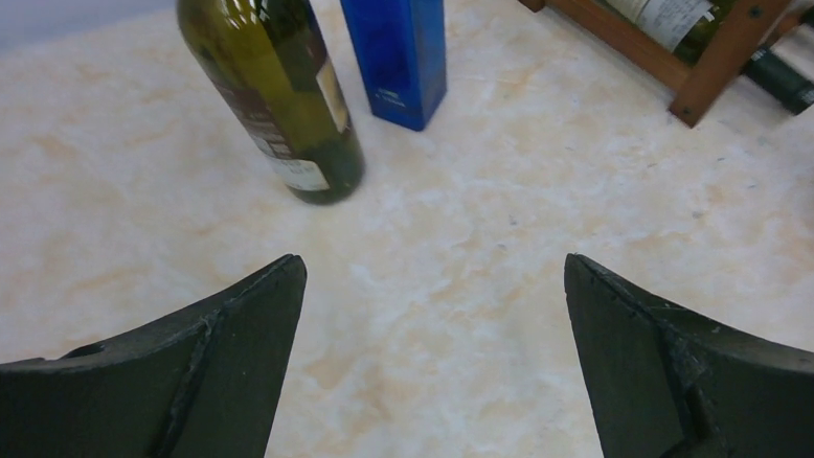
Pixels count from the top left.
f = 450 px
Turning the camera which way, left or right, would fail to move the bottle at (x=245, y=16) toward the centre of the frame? Right.
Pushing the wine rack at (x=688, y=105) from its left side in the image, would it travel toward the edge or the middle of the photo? The edge.
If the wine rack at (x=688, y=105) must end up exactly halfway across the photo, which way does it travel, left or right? Left.
